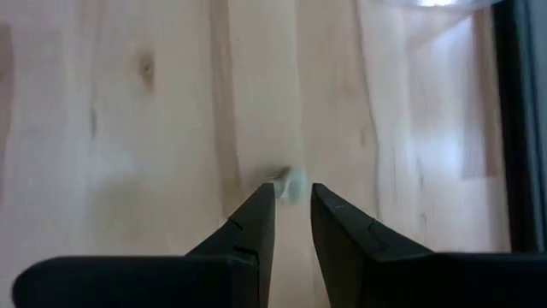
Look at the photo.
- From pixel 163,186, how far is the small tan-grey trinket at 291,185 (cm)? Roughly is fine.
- Straight line: 7 cm.
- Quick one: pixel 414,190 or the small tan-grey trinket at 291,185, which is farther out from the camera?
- Pixel 414,190 is the more distant one.
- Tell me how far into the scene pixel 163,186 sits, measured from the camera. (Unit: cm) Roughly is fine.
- 15 cm from the camera.
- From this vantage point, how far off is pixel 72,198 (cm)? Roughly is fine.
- 14 cm, roughly.
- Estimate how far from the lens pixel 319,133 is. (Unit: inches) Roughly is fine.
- Maybe 7 in.
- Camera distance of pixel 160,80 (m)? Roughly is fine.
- The camera is 0.16 m from pixel 160,80.
